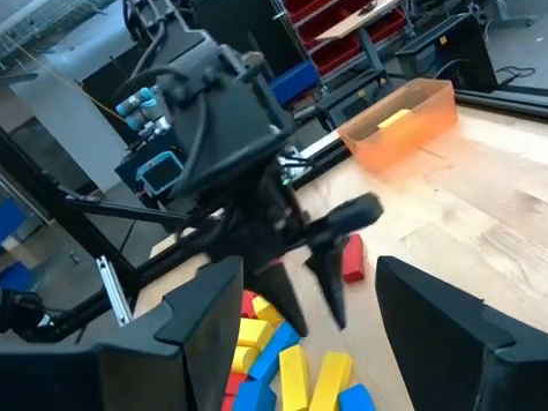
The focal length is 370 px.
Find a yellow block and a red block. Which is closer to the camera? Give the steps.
Yellow block: at (333, 380), depth: about 34.7 cm
Red block: at (353, 254), depth: about 47.3 cm
Depths: 34.7 < 47.3
Closer: yellow block
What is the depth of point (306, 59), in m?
3.666
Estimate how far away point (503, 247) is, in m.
0.377
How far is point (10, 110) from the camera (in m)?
4.603
